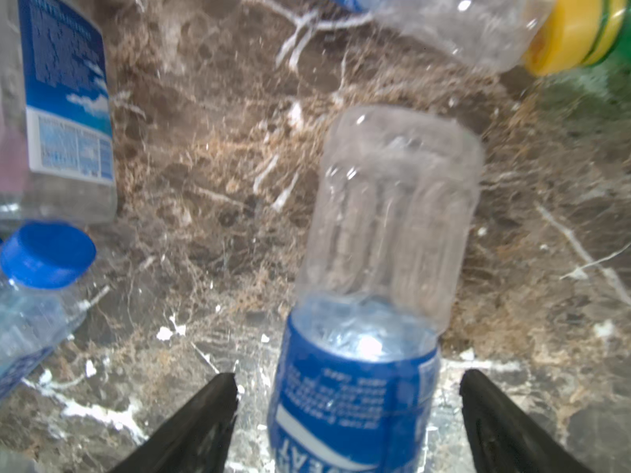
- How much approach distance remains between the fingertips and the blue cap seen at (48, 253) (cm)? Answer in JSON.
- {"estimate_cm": 5.4}
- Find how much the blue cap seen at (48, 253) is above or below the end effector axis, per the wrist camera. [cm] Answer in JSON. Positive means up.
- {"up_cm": 1.9}
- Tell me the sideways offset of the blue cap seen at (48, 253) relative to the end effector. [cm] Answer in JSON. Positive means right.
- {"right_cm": -14.9}
